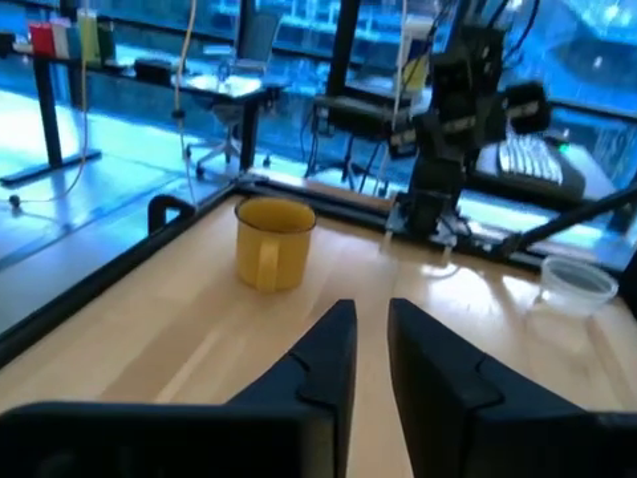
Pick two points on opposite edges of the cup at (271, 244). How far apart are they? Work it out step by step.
Actual size ≈ 9.4 cm
Opposite edges: (236, 244), (308, 244)
Size in pixels = 308 - 236 = 72 px
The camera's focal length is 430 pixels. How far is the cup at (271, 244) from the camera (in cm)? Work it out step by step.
Distance from the camera = focal length × actual size / size in pixels = 430 × 9.4 / 72 = 56.1 cm
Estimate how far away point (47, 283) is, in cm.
182.5
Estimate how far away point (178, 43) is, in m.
3.353
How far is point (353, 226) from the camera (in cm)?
80.3
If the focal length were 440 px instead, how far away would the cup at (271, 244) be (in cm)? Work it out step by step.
Distance from the camera = focal length × actual size / size in pixels = 440 × 9.4 / 72 = 57.4 cm
